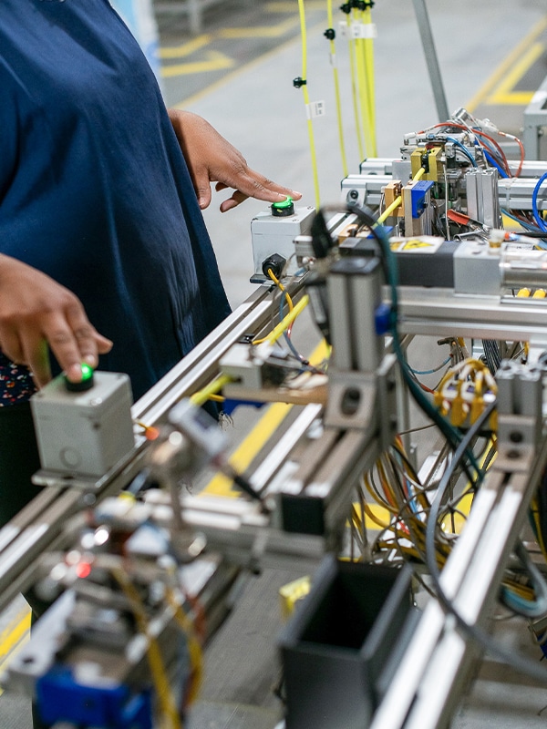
Operator: For the yellow cable at 370,80 and the black cable at 397,341, which is farther from the camera?
Robot: yellow cable
Operator: How far is the black cable at 397,341 away from the yellow cable at 370,80? (in feet)
Robot: 3.7
Operator: Work out how far the red wire at 480,135 is from the camera's viewpoint. (in feet)
Robot: 6.4
